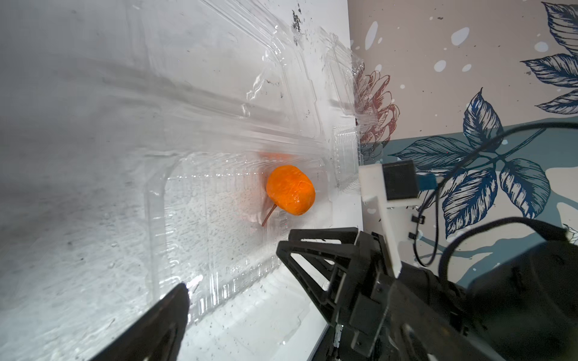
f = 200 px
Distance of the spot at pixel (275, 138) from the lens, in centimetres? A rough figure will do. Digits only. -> 27
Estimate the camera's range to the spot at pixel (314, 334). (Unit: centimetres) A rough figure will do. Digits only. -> 34
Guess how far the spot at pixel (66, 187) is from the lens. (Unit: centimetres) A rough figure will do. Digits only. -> 11
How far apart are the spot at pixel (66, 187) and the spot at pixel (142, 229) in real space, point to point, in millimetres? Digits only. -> 47
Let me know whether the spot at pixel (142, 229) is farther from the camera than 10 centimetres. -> Yes
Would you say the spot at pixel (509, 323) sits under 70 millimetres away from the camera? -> No
